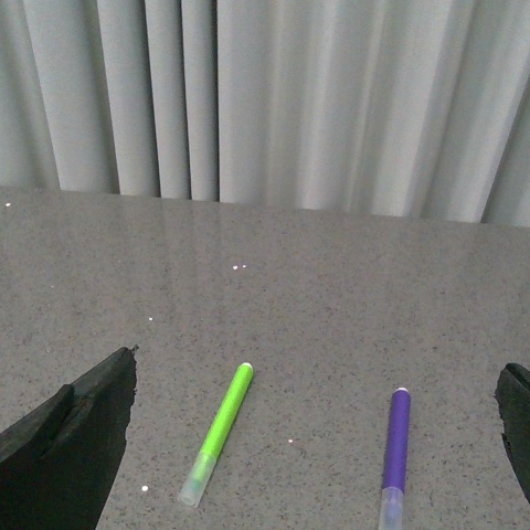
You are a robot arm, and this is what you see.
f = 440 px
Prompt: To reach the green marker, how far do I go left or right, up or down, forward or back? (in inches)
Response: 2.0 inches to the left, 8.4 inches down, 6.3 inches forward

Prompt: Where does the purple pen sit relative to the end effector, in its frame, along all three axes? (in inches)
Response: 3.4 inches to the right, 8.6 inches down, 6.0 inches forward

